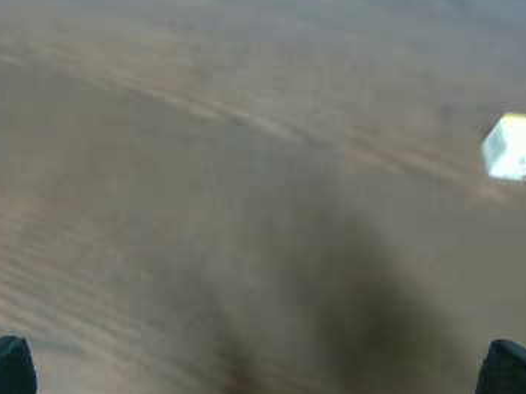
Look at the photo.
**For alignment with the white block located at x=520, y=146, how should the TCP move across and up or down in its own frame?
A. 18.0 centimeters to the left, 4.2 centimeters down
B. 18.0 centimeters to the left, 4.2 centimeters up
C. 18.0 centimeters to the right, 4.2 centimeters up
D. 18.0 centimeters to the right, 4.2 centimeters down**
D

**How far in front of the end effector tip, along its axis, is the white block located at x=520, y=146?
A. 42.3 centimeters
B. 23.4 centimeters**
B

